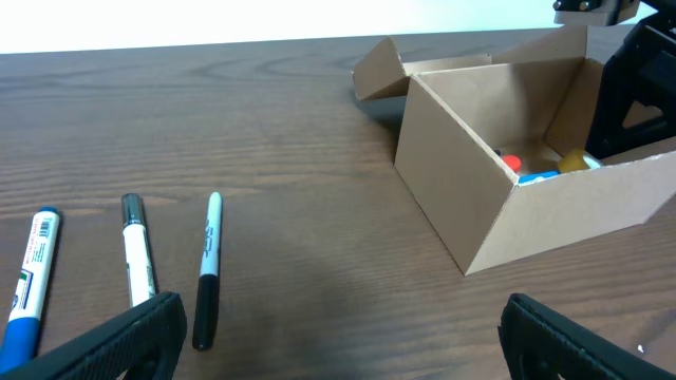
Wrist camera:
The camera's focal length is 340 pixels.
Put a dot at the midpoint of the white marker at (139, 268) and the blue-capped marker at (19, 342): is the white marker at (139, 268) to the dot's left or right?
right
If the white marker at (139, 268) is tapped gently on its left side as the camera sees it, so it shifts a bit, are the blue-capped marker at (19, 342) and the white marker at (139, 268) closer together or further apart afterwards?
further apart
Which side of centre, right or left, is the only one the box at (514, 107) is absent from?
left
